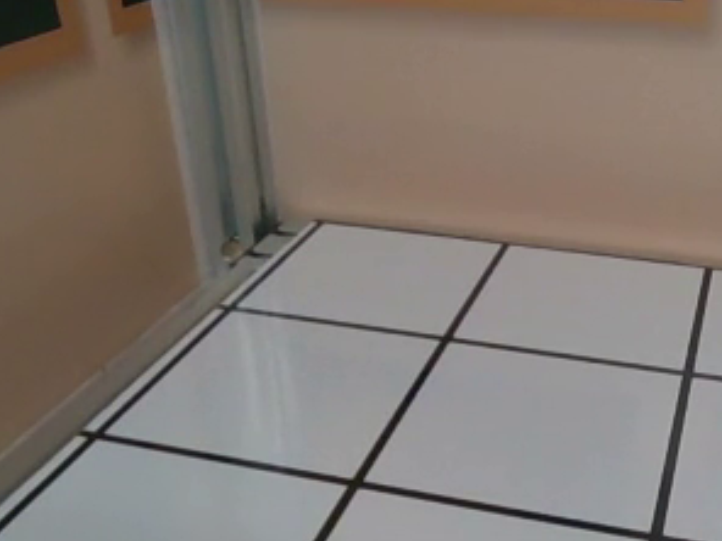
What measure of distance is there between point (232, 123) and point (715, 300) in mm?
277

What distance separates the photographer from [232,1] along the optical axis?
0.527m

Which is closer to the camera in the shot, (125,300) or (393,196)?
(125,300)

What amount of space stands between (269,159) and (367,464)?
0.279m

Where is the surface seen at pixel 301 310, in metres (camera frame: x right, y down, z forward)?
(-0.025, 0.018, 0.434)

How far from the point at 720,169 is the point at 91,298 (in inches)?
12.21

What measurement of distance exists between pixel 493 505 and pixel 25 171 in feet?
0.823

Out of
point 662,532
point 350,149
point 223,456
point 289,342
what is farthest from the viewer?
point 350,149

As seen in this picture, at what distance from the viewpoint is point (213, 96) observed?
539 mm

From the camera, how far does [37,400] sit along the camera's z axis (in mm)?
436

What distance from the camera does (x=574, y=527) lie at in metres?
0.290

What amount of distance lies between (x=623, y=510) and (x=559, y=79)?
25.8 centimetres

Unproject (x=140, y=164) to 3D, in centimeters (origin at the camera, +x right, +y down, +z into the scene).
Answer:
(-10.8, -5.1, 51.0)

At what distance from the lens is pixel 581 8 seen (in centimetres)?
47.0

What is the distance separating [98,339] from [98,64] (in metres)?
0.127

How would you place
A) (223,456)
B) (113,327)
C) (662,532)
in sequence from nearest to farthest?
(662,532), (223,456), (113,327)

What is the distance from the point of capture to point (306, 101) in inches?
21.61

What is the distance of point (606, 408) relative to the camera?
1.143 feet

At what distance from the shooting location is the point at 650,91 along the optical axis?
0.472m

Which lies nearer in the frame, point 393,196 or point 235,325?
point 235,325

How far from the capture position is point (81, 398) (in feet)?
1.244

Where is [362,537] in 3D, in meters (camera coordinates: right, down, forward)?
(0.000, 0.082, 0.294)

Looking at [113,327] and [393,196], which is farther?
[393,196]
